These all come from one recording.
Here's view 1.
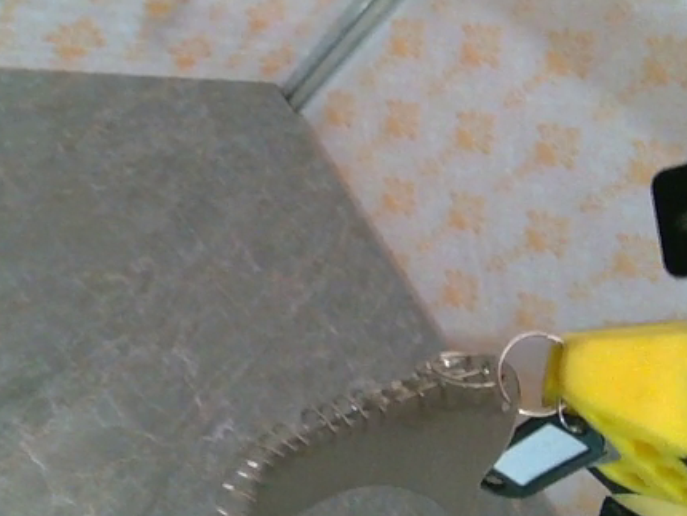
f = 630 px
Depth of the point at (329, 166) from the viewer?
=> 81.7 centimeters
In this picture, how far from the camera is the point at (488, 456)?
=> 18.3 centimeters
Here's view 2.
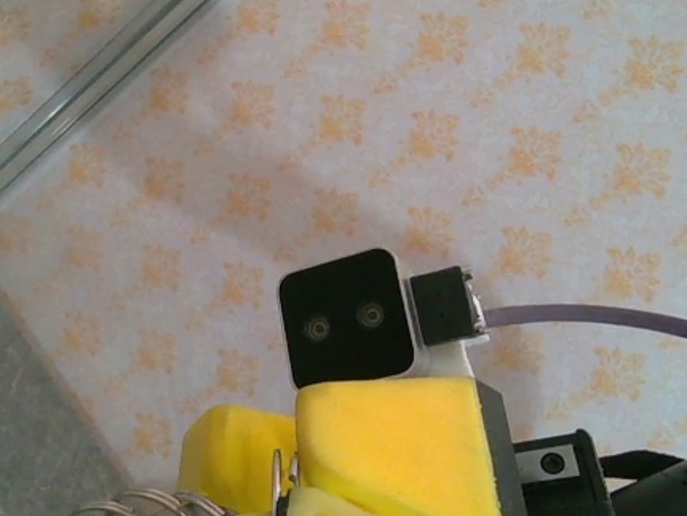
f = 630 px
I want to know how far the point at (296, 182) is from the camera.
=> 64.9 centimeters
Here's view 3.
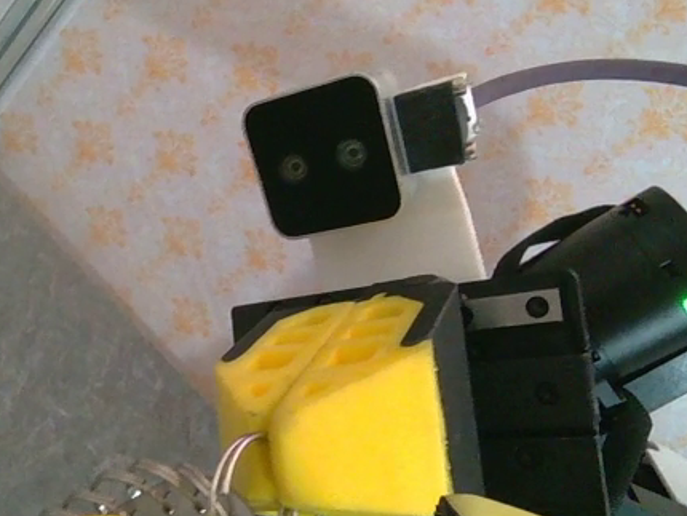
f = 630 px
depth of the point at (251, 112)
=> 18.1 centimeters
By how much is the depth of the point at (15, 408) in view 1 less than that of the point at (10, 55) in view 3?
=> 24.7 centimeters
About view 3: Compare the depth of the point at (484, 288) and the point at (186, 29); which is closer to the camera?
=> the point at (484, 288)
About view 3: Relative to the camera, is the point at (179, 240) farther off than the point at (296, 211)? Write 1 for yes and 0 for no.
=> 1
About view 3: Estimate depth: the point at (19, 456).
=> 45.6 centimeters
